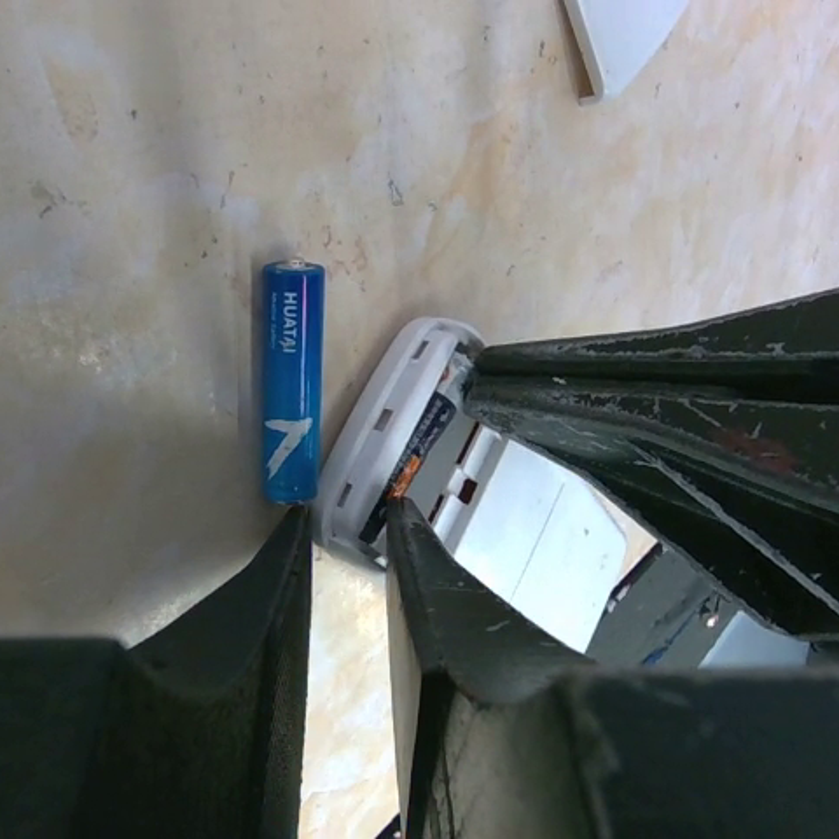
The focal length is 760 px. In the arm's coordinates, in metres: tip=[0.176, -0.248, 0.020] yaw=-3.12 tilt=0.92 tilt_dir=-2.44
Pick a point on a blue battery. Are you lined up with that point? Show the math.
Blue battery: at (292, 278)
Going straight down, the gripper lands at: (353, 517)
Offset right in the image ≈ -0.013 m
Offset up in the image ≈ 0.048 m
Image right, in the arm's axes = (cos(yaw), sin(yaw)) = (cos(-3.12), sin(-3.12)) = (-1.000, -0.022)
Image up, in the arm's axes = (-sin(yaw), cos(yaw)) = (0.022, -1.000)
Move = offset right × image right + offset up × image up = -0.013 × (-1.000, -0.022) + 0.048 × (0.022, -1.000) = (0.014, -0.048) m
Target = tip + move = (0.176, -0.248) + (0.014, -0.048) = (0.190, -0.296) m
Length of the move = √(0.014² + (-0.048)²) = 0.050 m
Lined up (within 0.02 m)? 0.050 ≥ 0.02, so no
